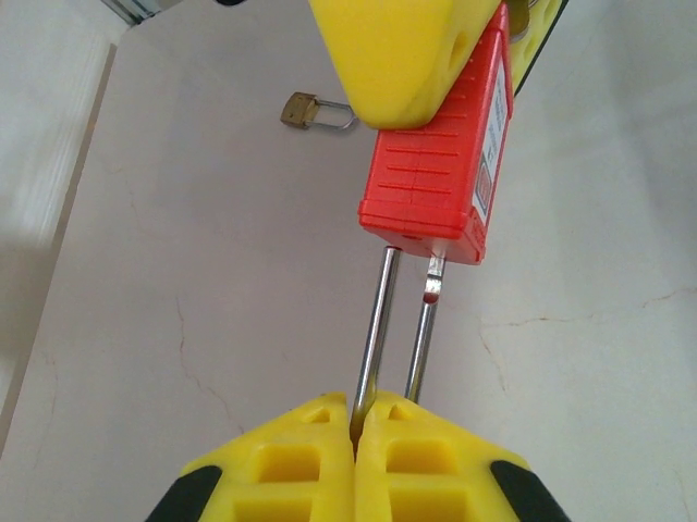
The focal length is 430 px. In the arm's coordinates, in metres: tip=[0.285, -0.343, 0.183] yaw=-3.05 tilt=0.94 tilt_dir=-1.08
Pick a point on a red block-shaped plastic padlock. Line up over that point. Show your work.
Red block-shaped plastic padlock: pixel (427, 201)
Spot straight below the gripper: (503, 428)
Gap right in the image: about 0.027 m (as if seen from straight overhead; perspective puts the point's pixel left of the landing spot)
Gap up in the image: about 0.035 m
Image right, in the arm's axes = (cos(yaw), sin(yaw)) = (cos(-3.05), sin(-3.05)) = (-0.996, -0.091)
Image up, in the arm's axes = (-sin(yaw), cos(yaw)) = (0.091, -0.996)
Move = gap right * image right + gap up * image up = 0.027 * (-0.996, -0.091) + 0.035 * (0.091, -0.996) = (-0.024, -0.037) m
New position = tip + move = (0.285, -0.343) + (-0.024, -0.037) = (0.261, -0.380) m
Length of the move = sqrt((-0.024)^2 + (-0.037)^2) = 0.044 m
Lined up already (within 0.02 m)? 0.044 >= 0.02, so no
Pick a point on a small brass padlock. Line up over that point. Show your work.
Small brass padlock: pixel (301, 109)
Spot straight below the gripper: (503, 428)
Gap right in the image: about -0.127 m
Gap up in the image: about 0.254 m
Image right, in the arm's axes = (cos(yaw), sin(yaw)) = (cos(-3.05), sin(-3.05)) = (-0.996, -0.091)
Image up, in the arm's axes = (-sin(yaw), cos(yaw)) = (0.091, -0.996)
Move = gap right * image right + gap up * image up = -0.127 * (-0.996, -0.091) + 0.254 * (0.091, -0.996) = (0.150, -0.241) m
New position = tip + move = (0.285, -0.343) + (0.150, -0.241) = (0.435, -0.584) m
Length of the move = sqrt(0.150^2 + (-0.241)^2) = 0.284 m
Lined up already (within 0.02 m)? 0.284 >= 0.02, so no
